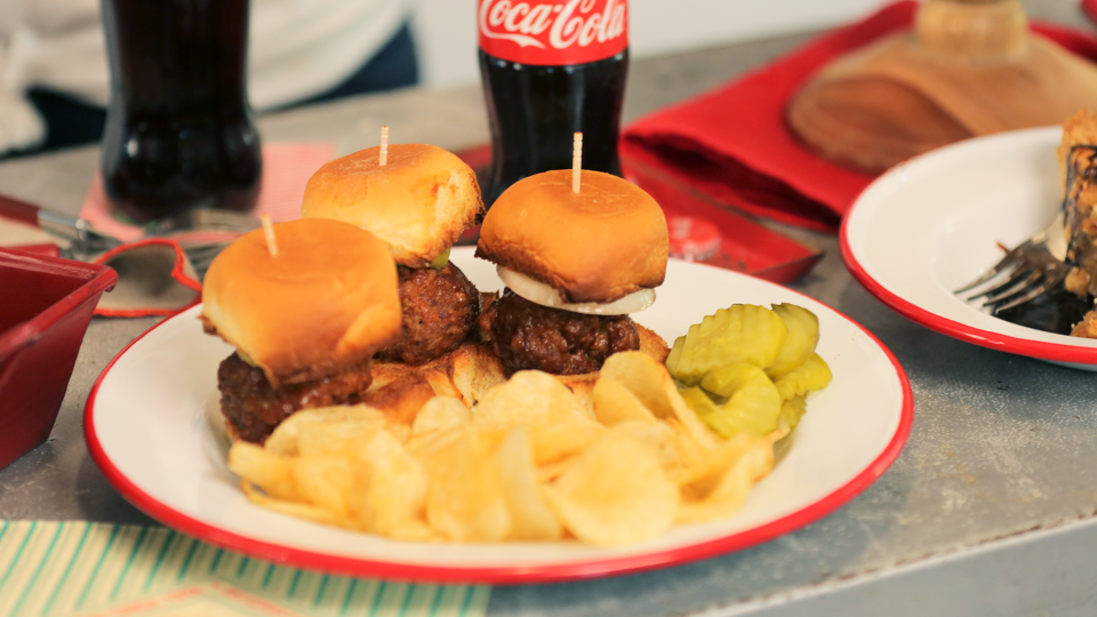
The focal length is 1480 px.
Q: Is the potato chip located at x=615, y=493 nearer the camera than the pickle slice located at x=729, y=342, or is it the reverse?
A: the potato chip
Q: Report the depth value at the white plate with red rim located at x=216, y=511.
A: roughly 43.6cm
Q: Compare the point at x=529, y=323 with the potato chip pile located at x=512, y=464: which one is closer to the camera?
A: the potato chip pile located at x=512, y=464
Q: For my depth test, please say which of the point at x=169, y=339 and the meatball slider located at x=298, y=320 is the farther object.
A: the point at x=169, y=339
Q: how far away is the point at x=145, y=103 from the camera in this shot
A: roughly 69.4cm
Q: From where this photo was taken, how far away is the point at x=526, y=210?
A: roughly 50.8cm
